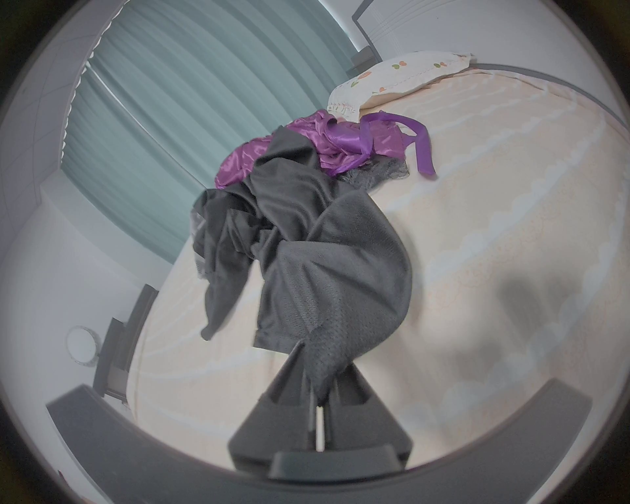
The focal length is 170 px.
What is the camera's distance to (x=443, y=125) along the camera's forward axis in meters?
0.169

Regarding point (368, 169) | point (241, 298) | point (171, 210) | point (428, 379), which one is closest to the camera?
point (428, 379)

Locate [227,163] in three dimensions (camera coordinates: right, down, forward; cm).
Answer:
(-18.9, -19.2, 31.7)

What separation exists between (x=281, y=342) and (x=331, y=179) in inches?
7.49

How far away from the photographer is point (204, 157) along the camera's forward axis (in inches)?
47.84

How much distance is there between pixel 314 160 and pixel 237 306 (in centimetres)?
23.2

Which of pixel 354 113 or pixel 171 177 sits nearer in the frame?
pixel 354 113

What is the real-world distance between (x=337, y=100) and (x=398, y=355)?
0.893 metres

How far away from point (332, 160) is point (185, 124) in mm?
1607

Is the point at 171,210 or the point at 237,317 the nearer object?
the point at 237,317

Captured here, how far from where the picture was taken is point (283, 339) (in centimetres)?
11.8

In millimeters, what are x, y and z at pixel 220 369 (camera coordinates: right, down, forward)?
(-111, 139, 161)

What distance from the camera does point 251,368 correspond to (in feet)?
0.454

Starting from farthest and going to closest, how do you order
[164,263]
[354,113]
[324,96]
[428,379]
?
[164,263], [324,96], [354,113], [428,379]

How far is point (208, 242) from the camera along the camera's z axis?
0.229 m

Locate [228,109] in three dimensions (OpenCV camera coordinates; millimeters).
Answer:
(-660, -1092, 976)

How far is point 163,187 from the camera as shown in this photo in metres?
1.321

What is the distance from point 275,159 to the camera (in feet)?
0.713

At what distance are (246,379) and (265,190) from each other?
0.717ft

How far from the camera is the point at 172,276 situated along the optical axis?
797 millimetres

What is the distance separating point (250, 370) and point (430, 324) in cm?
15.8

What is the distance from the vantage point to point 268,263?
0.651 feet

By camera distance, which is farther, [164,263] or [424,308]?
[164,263]
